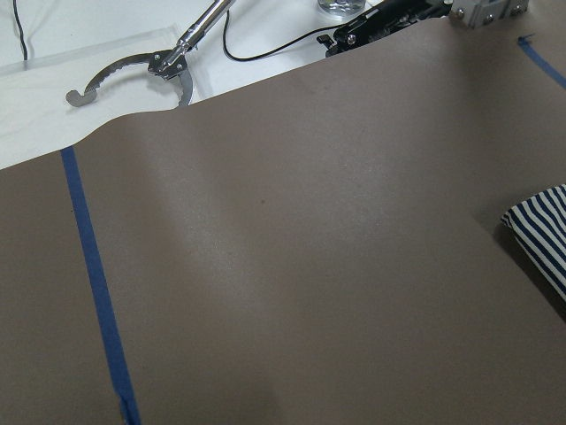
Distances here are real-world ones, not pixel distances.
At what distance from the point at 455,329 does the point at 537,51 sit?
0.909ft

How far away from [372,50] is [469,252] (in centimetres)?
20.9

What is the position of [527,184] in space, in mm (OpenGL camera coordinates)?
(175, 22, -294)

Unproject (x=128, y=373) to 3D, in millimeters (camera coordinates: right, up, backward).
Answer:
(-89, -91, -238)

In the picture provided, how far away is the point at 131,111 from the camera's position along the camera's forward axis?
0.497 meters

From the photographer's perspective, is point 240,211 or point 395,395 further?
point 240,211

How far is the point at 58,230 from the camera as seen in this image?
28.9cm

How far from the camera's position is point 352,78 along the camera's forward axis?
1.174ft

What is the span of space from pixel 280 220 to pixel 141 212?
0.327 feet

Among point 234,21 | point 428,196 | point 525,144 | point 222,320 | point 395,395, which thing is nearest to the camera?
point 395,395

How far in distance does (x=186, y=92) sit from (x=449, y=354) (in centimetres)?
39.7

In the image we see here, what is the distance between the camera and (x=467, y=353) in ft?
0.774

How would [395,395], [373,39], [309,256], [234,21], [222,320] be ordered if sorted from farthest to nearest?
1. [234,21]
2. [373,39]
3. [309,256]
4. [222,320]
5. [395,395]

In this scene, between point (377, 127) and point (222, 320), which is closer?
point (222, 320)

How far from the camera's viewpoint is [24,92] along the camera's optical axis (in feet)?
1.697

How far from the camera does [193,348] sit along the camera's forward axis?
0.244 metres

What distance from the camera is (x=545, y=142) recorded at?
31.3 centimetres

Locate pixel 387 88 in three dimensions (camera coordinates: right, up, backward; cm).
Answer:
(8.9, 10.7, -34.9)

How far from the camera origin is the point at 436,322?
246 mm

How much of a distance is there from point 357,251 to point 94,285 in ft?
0.568

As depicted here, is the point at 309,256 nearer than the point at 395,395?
No

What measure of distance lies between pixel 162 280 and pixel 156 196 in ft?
0.221

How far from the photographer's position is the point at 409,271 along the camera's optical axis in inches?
10.37
